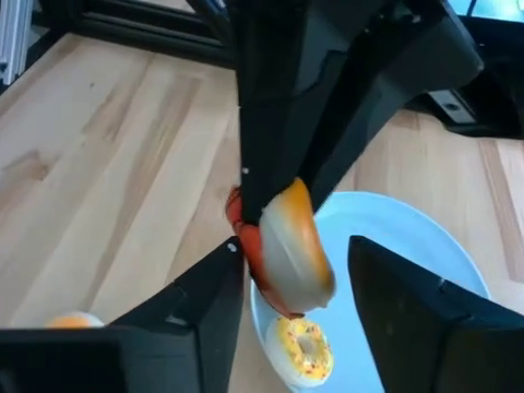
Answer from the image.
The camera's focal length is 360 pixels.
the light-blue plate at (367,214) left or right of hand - Right
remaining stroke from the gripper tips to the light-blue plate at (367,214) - 20 cm
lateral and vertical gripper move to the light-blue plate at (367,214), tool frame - 8 cm right, then 7 cm down
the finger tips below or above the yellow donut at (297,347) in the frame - Above
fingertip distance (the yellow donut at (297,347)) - 14 cm
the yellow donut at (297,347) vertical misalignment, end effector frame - 11 cm down
